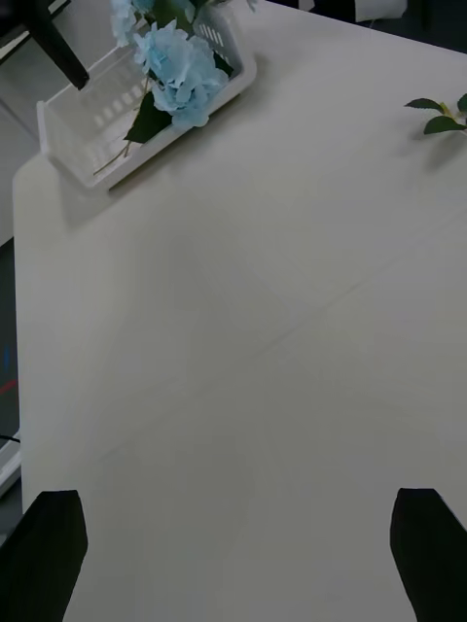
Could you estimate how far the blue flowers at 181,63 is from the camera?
roughly 0.575 m
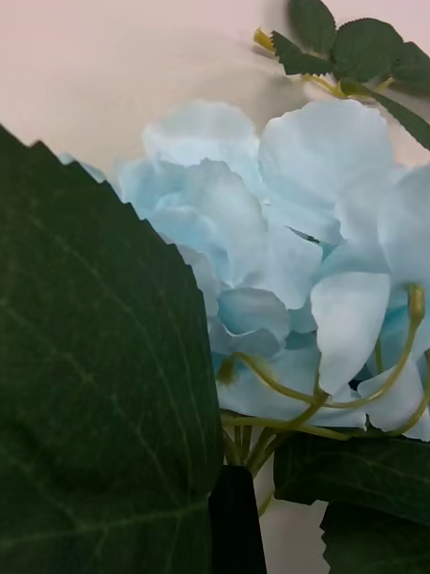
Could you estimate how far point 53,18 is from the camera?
roughly 0.137 m
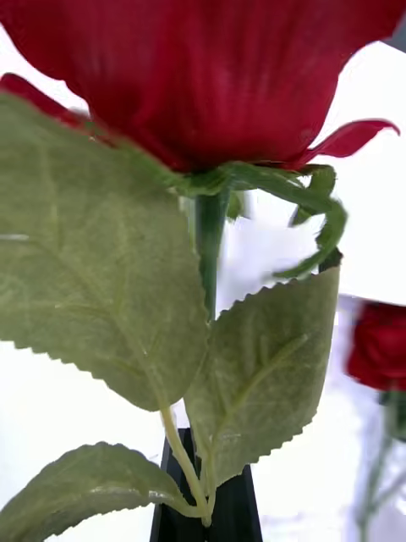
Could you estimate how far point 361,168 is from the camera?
roughly 0.310 m
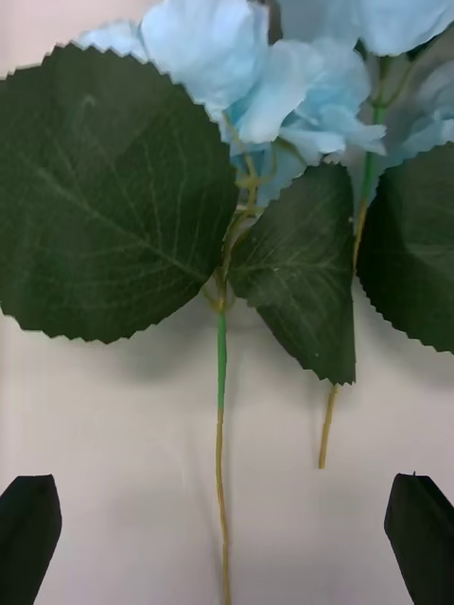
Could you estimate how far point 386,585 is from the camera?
roughly 0.192 m
